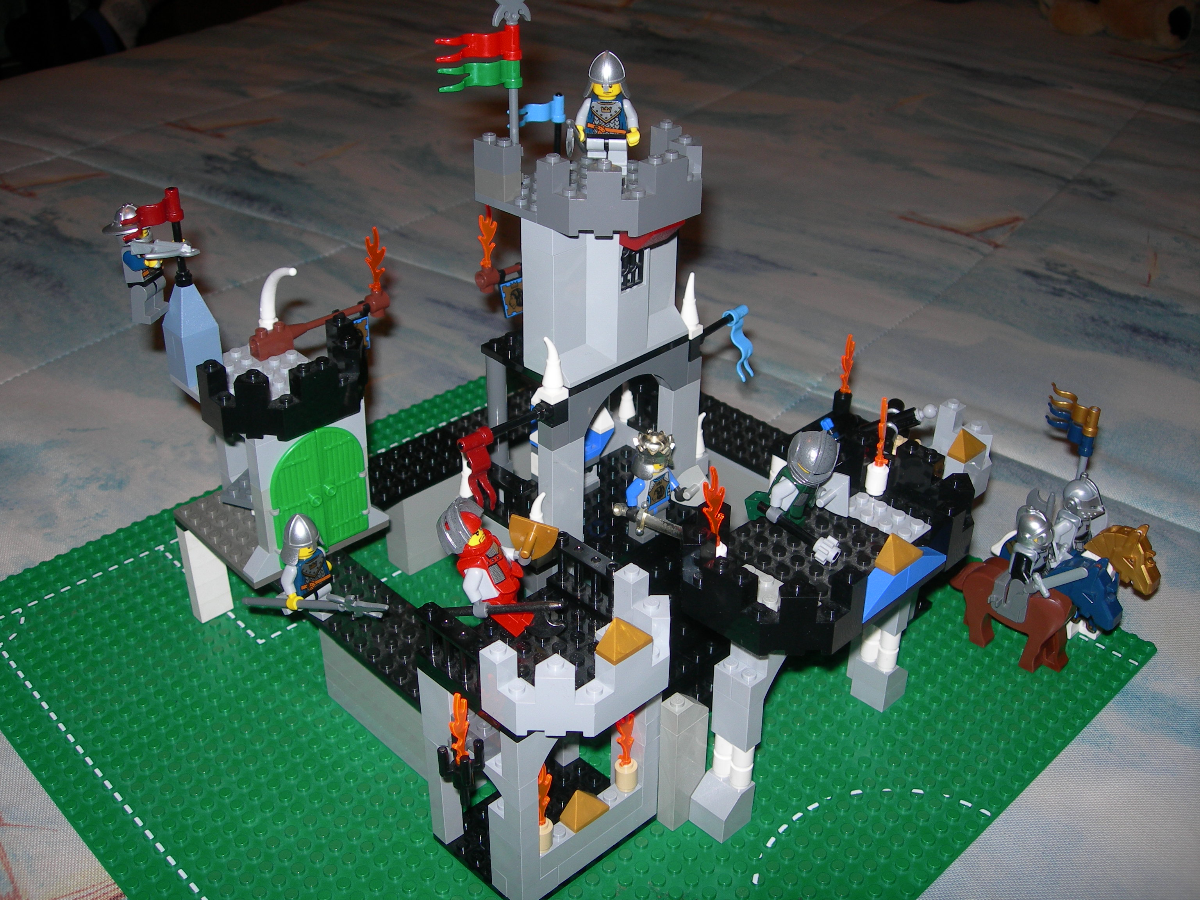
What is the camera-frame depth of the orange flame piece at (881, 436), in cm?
47.8
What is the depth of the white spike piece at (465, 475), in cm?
54.1
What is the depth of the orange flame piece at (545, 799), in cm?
41.2
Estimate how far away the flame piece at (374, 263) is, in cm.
53.0
